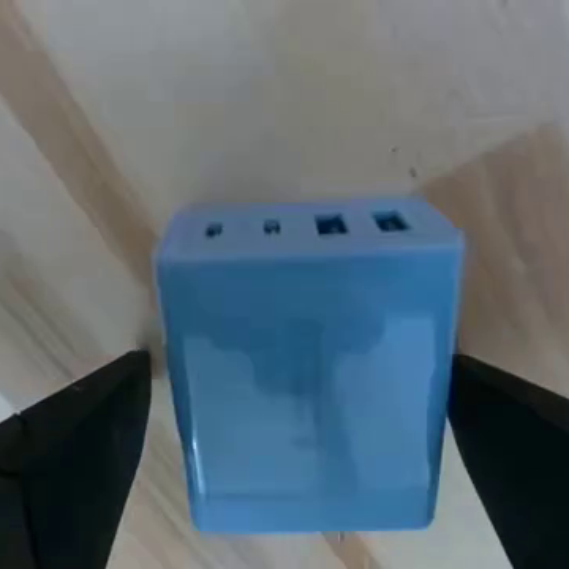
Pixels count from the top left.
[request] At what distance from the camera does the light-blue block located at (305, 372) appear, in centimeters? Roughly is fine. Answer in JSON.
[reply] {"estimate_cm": 8}
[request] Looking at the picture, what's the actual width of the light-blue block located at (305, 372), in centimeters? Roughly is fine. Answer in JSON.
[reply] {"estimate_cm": 4}
